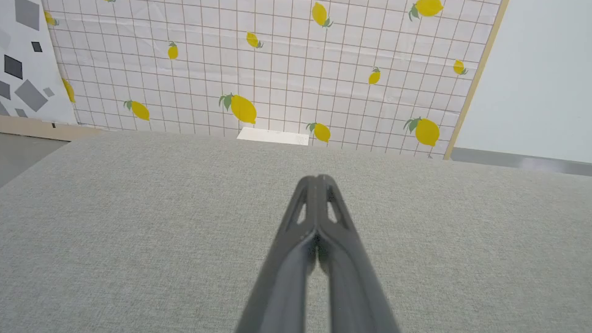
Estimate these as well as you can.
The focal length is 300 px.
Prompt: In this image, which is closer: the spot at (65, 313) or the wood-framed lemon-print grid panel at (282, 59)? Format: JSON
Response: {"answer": "spot at (65, 313)"}

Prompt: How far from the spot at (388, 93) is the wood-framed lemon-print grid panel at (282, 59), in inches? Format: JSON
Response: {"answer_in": 12.8}

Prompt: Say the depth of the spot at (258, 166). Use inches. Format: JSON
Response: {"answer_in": 15.1}

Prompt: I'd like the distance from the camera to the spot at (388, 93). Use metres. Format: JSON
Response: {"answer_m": 0.878}

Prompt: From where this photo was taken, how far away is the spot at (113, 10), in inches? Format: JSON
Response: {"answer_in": 31.9}

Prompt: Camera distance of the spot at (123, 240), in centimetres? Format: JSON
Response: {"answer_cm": 26.8}

